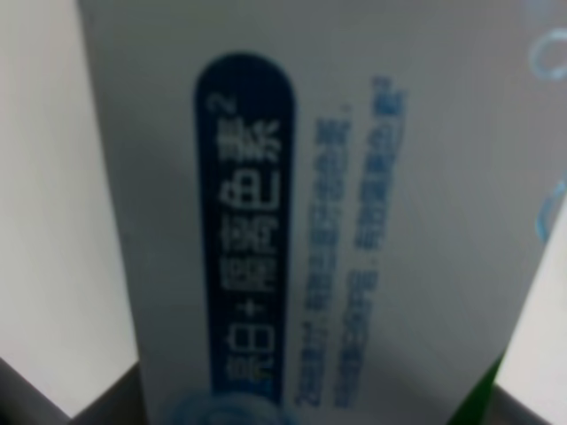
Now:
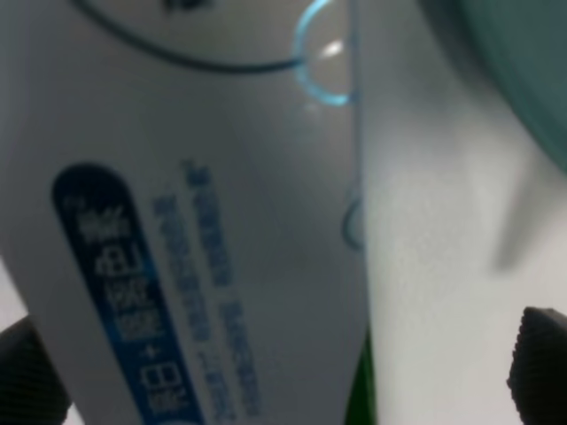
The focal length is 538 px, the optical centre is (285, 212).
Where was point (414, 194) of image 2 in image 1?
out of view
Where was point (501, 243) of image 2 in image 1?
out of view
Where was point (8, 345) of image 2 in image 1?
on the gripper
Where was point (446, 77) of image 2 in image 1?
out of view
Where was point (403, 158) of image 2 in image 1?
out of view
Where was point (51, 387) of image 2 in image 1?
on the gripper
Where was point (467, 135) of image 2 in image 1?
out of view
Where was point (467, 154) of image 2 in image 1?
out of view
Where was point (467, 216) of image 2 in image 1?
out of view
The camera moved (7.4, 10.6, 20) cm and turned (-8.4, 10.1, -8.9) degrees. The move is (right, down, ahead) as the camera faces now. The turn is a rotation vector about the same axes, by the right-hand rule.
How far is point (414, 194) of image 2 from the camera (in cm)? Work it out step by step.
In image 1: out of view, so can't triangulate
Estimated depth ~ 13.0 cm
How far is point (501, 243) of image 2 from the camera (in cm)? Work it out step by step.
In image 1: out of view, so can't triangulate
Estimated depth ~ 13.9 cm
